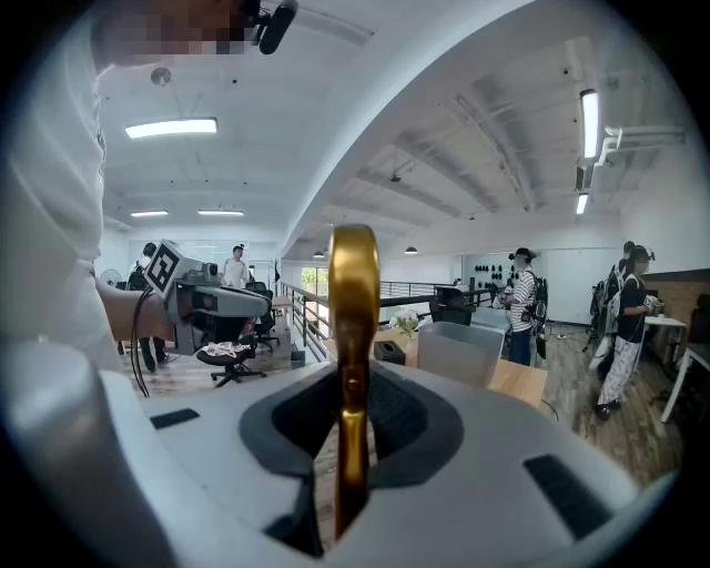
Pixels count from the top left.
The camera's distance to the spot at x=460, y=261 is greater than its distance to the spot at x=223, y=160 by 3.74 meters.
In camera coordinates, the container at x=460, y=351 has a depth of 0.58 meters.
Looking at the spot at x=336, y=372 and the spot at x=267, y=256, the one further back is the spot at x=267, y=256.
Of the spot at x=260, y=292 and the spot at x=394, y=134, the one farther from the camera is the spot at x=260, y=292.
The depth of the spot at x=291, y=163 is 3.05 meters.
